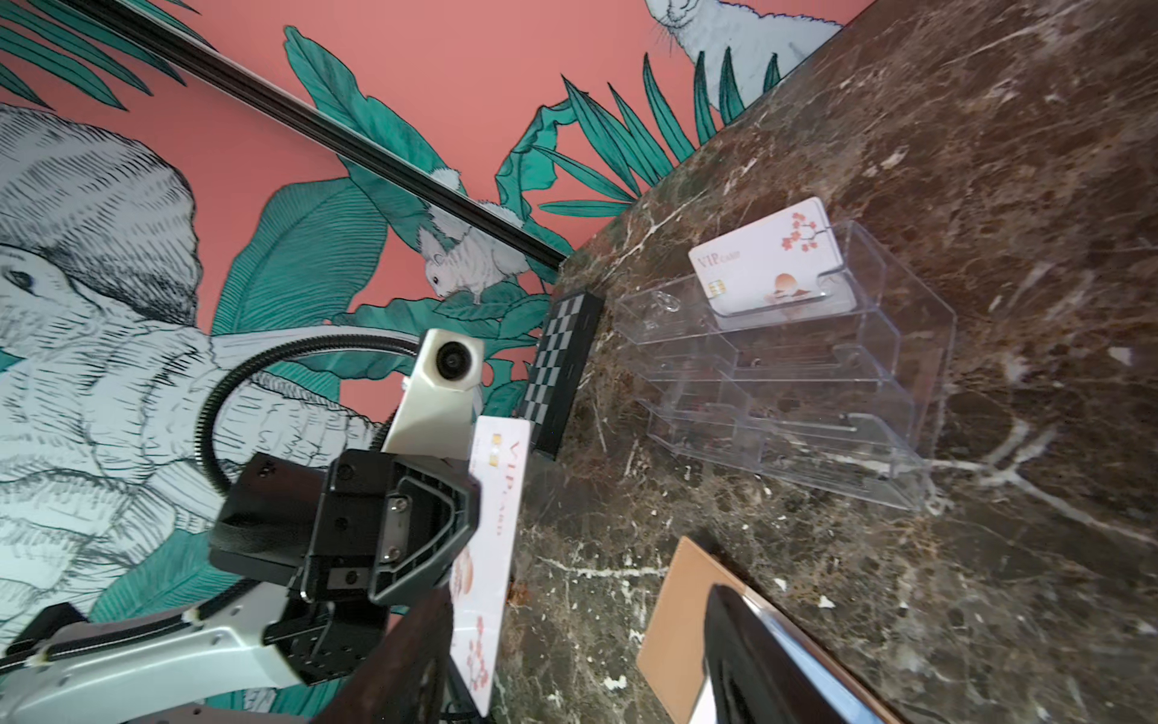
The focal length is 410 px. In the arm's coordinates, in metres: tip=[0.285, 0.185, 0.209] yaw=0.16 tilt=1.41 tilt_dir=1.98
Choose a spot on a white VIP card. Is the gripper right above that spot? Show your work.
White VIP card: at (762, 265)
Going straight down, the gripper lands at: (967, 700)
Gap right in the picture ≈ 0.048 m, after correcting for the viewing angle (in raw pixels, the point is left of the landing spot)
Gap up in the picture ≈ 0.167 m
Picture right, in the arm's axes = (cos(yaw), sin(yaw)) = (cos(0.16), sin(0.16)) = (0.987, 0.159)
Picture up, in the arm's axes = (-sin(yaw), cos(yaw)) = (-0.159, 0.987)
Move = gap right × picture right + gap up × picture up = 0.048 × (0.987, 0.159) + 0.167 × (-0.159, 0.987) = (0.021, 0.172) m
Target = tip + move = (0.285, 0.185) + (0.021, 0.172) = (0.306, 0.357) m
Length of the move = √(0.021² + 0.172²) = 0.173 m
Lined up (within 0.02 m)? 0.173 ≥ 0.02, so no
